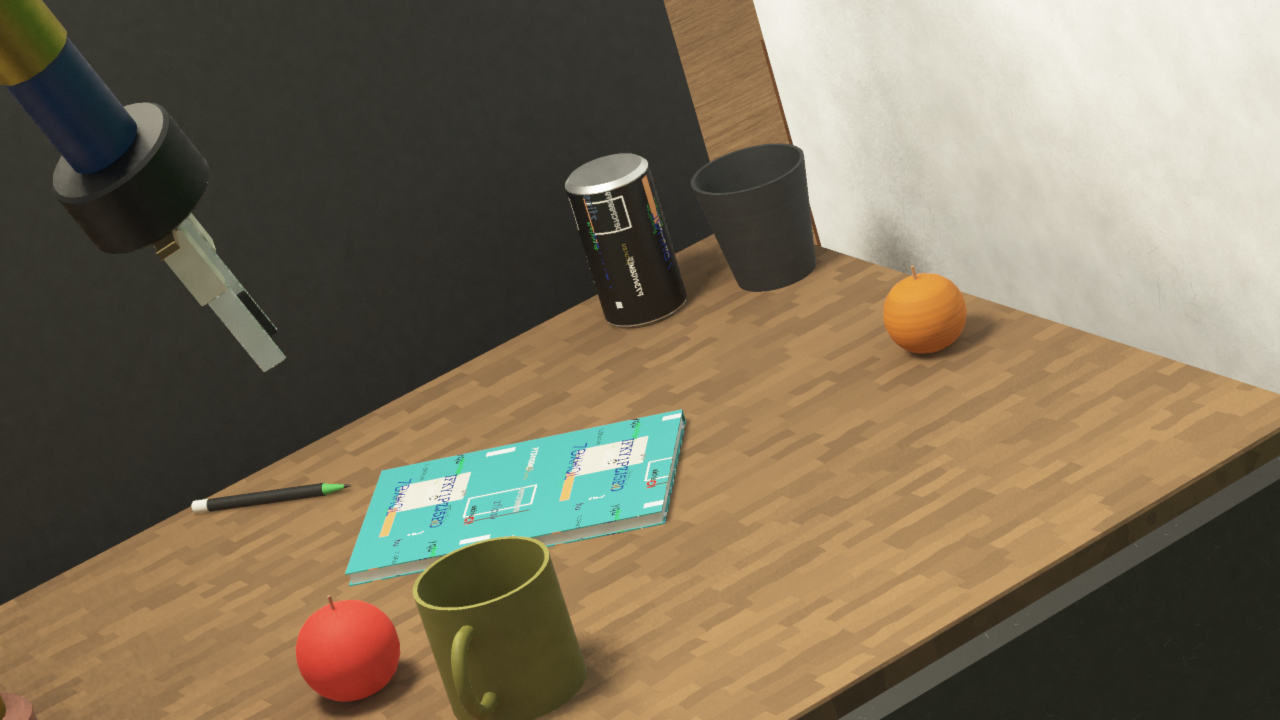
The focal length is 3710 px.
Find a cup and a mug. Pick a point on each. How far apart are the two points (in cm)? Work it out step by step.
Cup: pixel (760, 214), depth ≈ 281.6 cm
Mug: pixel (500, 630), depth ≈ 231.8 cm
Difference in the image plane ≈ 33.1 cm
Depth difference = 281.6 − 231.8 = 49.8 cm
Total distance = √(difference in the image plane² + depth difference²) = √(33.1² + 49.8²) = 59.8 cm
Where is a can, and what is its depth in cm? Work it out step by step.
Position in the image: (626, 240)
Edges: (601, 157), (650, 324)
Apparent span = √((650 − 601)² + (324 − 157)²) = 174 px
Real span ≈ 13.3 cm
Distance = focal length × real span / apparent span = 3710 × 13.3 / 174 = 283.6 cm
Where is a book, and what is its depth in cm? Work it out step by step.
Position in the image: (521, 495)
Edges: (361, 529), (676, 466)
Apparent span = √((676 − 361)² + (529 − 466)²) = 321 px
Real span ≈ 23.3 cm
Distance = focal length × real span / apparent span = 3710 × 23.3 / 321 = 269.3 cm
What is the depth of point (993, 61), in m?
2.719
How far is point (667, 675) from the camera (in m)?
2.348
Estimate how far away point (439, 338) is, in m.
2.922
